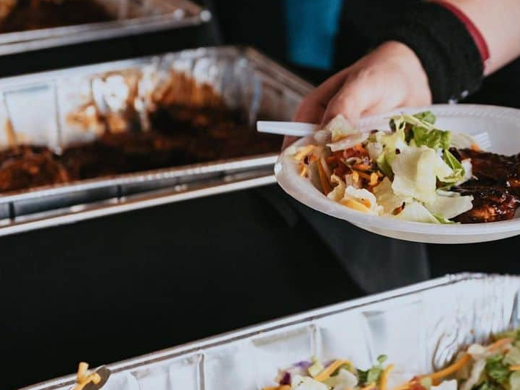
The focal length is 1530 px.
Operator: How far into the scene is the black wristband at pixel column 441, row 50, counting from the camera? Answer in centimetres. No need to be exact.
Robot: The black wristband at pixel column 441, row 50 sits 121cm from the camera.
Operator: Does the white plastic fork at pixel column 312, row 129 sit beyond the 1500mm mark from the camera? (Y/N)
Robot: N
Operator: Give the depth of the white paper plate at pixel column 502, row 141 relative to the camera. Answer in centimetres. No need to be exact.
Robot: The range from the camera to the white paper plate at pixel column 502, row 141 is 114cm.
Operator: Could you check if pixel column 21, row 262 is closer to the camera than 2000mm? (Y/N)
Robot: Y
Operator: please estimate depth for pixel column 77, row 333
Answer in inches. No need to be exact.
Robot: In this image, the depth of pixel column 77, row 333 is roughly 45in.
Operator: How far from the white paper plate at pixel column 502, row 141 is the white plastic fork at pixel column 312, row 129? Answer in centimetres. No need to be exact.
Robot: The direct distance between the white plastic fork at pixel column 312, row 129 and the white paper plate at pixel column 502, row 141 works out to 14cm.
